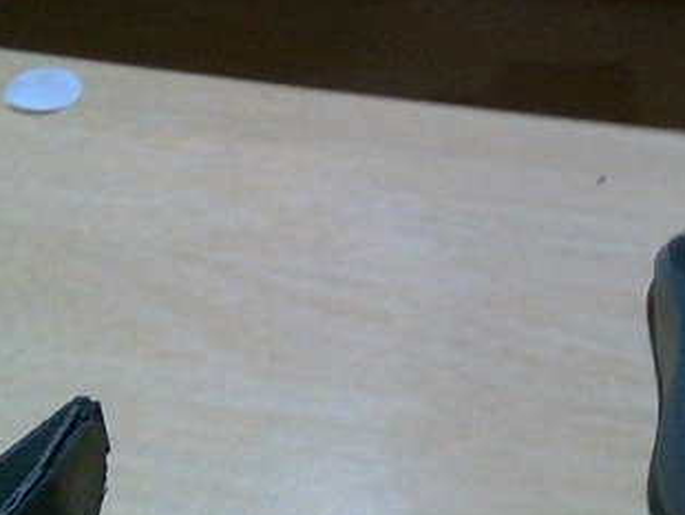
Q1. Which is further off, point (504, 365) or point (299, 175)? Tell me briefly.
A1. That's point (299, 175).

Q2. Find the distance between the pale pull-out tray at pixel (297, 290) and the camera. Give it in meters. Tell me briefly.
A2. Depth: 0.236m.

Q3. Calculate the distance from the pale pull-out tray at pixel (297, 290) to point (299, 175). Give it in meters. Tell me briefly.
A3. About 0.045m.

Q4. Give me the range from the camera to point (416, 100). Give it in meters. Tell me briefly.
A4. 0.289m from the camera.

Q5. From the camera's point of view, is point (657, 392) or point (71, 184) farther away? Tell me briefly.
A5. Point (71, 184), I'd say.

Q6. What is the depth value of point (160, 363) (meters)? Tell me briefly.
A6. 0.221m, roughly.

